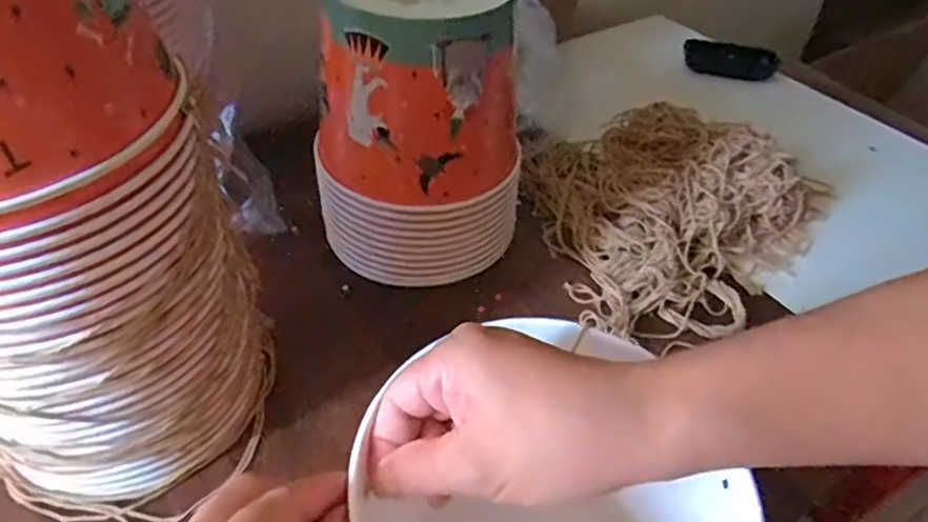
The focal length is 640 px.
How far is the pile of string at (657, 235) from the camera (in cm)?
56.7
